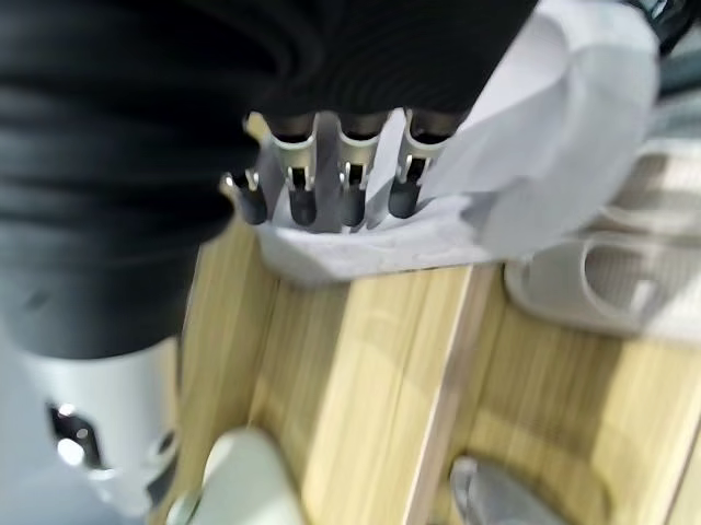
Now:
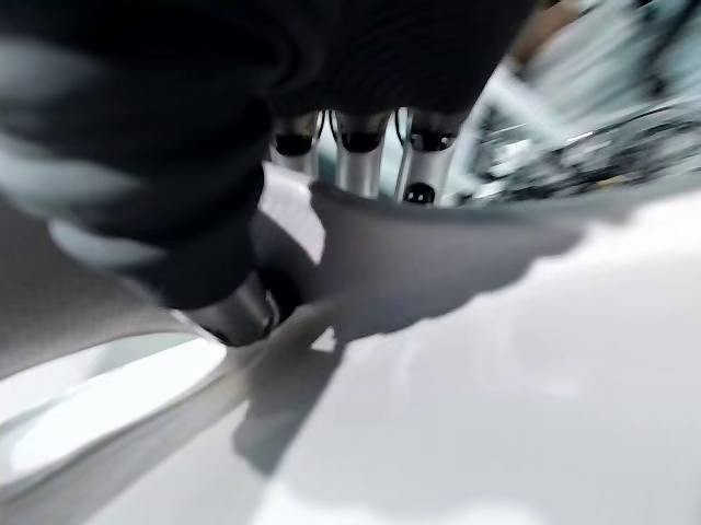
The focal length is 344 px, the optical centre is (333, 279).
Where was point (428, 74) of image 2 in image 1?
on the gripper
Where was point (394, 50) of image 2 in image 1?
on the gripper
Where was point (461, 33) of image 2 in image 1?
on the gripper
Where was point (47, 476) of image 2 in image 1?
out of view
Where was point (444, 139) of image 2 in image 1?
on the gripper
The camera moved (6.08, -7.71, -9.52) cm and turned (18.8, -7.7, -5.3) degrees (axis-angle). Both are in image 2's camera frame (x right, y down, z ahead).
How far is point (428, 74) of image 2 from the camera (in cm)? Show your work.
In image 1: it moves with the camera, so can't triangulate
Estimated depth: about 7.0 cm
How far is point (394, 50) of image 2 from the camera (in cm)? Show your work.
In image 1: it moves with the camera, so can't triangulate
Estimated depth: about 6.3 cm
